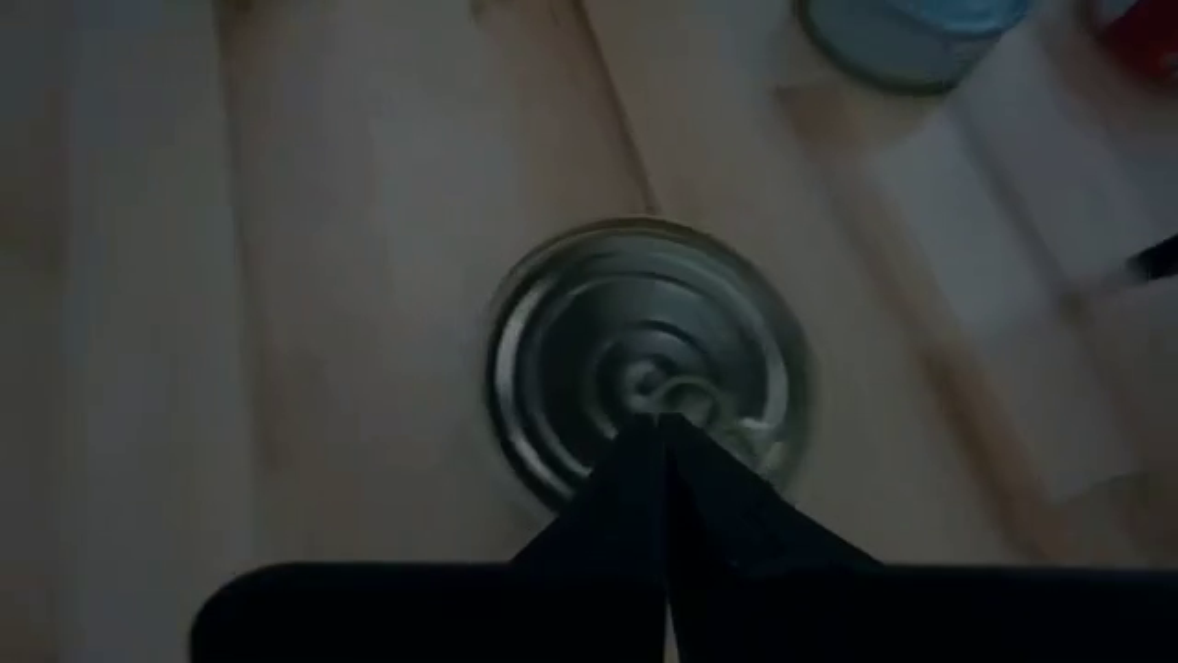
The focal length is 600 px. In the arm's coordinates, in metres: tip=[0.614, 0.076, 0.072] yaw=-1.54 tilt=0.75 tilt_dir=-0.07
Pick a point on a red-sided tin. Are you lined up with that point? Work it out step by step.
Red-sided tin: at (1131, 30)
Where the gripper would land if lowered vertically: (609, 494)
Offset right in the image: about 0.236 m
Offset up in the image: about 0.204 m
Image right, in the arm's axes = (cos(yaw), sin(yaw)) = (cos(-1.54), sin(-1.54)) = (0.031, -1.000)
Image up, in the arm's axes = (-sin(yaw), cos(yaw)) = (1.000, 0.031)
Move = offset right * image right + offset up * image up = 0.236 * (0.031, -1.000) + 0.204 * (1.000, 0.031) = (0.211, -0.230) m
New position = tip + move = (0.614, 0.076) + (0.211, -0.230) = (0.825, -0.154) m
Length of the move = sqrt(0.211^2 + (-0.230)^2) = 0.312 m
Lined up (within 0.02 m)? 0.312 >= 0.02, so no
